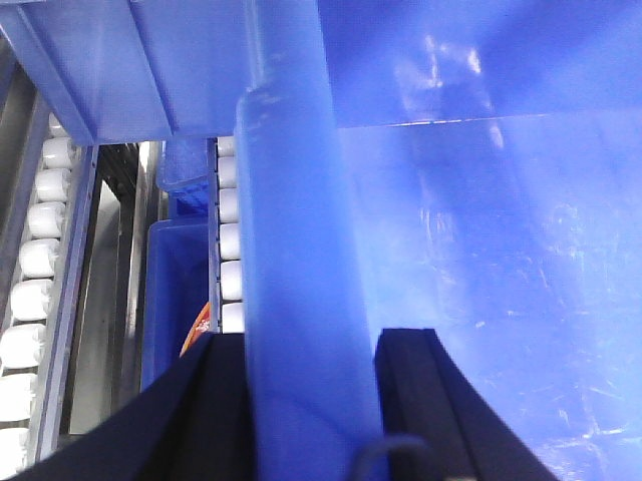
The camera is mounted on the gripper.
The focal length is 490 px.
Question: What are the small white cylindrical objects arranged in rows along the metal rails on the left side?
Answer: They appear to be rollers of a conveyor track.

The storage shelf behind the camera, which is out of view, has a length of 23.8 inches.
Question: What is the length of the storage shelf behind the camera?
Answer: The storage shelf is 23.8 inches long.

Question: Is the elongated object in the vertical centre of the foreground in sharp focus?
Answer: No, it appears blurred in comparison with the surfaces behind it.

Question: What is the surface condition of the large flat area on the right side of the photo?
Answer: The surface is visibly scuffed and scratched.

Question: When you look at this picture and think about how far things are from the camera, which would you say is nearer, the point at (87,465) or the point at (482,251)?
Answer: The point at (87,465)

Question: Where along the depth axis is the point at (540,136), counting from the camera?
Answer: 12.3 in

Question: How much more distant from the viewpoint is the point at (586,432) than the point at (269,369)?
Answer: 6.5 in

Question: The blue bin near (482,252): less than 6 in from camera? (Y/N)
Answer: N

